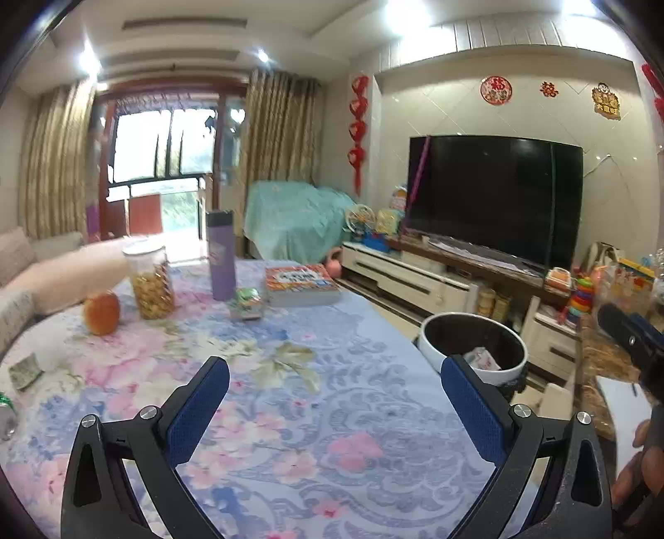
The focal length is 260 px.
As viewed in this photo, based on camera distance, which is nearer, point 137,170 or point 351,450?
point 351,450

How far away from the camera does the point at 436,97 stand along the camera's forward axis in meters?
1.411

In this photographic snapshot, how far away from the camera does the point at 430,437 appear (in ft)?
0.737

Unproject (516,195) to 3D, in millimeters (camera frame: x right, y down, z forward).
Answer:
(950, -470, 1038)

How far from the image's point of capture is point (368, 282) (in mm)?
1892

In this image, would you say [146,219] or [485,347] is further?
[146,219]

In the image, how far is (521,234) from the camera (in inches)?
42.00

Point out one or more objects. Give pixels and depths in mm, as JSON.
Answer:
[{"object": "floral tablecloth", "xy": [291, 415], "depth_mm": 252}]

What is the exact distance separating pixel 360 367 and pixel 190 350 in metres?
0.253

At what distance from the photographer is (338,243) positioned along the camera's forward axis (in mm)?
2057

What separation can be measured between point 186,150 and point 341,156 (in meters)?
2.453

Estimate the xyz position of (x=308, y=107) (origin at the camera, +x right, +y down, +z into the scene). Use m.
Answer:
(-0.308, -1.996, 2.373)

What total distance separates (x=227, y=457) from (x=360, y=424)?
0.145 metres

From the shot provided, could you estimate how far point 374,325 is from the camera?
0.454 meters

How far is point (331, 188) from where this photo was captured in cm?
255.1

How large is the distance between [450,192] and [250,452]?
5.245ft

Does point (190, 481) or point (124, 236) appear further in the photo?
point (124, 236)

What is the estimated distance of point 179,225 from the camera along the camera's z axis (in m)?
3.187
